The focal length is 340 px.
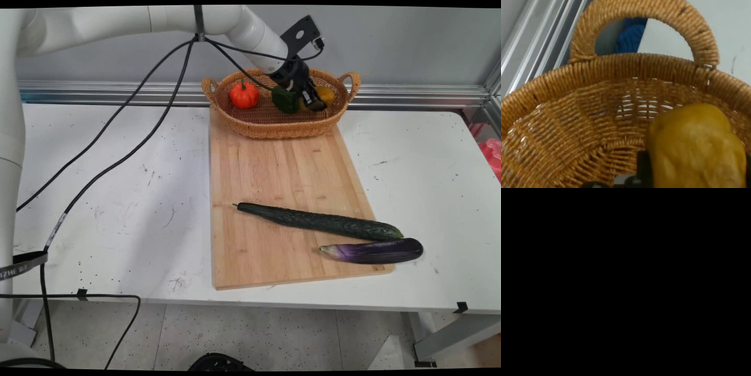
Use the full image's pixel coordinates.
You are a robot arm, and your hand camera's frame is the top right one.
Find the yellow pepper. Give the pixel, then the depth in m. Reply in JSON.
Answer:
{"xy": [699, 163], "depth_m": 0.144}

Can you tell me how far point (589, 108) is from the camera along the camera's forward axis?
0.288 meters

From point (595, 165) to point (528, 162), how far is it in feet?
0.184

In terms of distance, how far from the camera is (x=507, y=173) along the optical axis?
0.277 m

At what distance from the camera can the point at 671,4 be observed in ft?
0.708

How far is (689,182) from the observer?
0.142 meters

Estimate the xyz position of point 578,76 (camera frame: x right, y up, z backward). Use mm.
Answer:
(-36, 13, -263)

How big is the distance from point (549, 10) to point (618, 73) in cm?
25.8

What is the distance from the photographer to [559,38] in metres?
0.479

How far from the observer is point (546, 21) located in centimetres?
47.3

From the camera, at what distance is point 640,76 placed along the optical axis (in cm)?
26.0

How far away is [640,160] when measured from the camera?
0.160 m

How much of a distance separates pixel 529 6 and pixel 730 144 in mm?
411

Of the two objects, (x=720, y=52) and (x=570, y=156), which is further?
(x=720, y=52)

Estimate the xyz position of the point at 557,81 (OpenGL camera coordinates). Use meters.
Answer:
(-0.052, 0.010, -0.262)

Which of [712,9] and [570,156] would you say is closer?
[570,156]

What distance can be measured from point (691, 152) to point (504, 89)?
0.345 m
